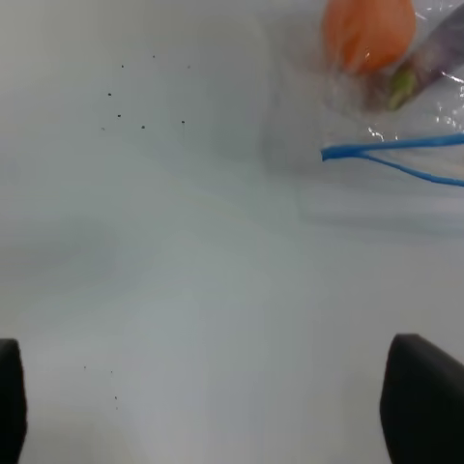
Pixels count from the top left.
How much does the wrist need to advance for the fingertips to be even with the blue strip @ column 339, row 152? 407mm
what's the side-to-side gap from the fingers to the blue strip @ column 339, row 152 133mm to the right
